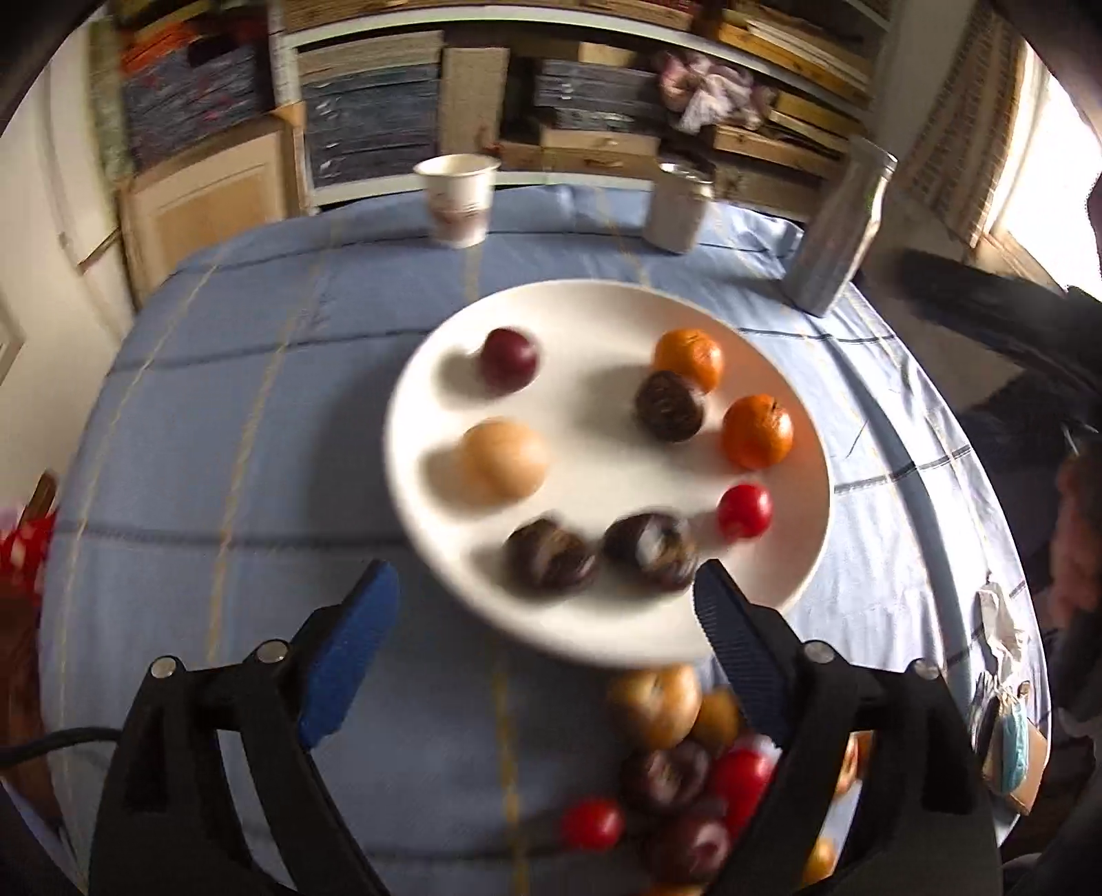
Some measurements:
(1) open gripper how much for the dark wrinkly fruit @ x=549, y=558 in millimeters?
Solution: roughly 40 millimeters
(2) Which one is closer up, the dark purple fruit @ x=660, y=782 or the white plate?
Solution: the dark purple fruit
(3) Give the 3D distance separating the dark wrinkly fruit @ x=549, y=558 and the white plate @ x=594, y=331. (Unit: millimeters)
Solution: roughly 180 millimeters
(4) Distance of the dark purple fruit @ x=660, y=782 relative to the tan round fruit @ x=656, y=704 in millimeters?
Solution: roughly 40 millimeters
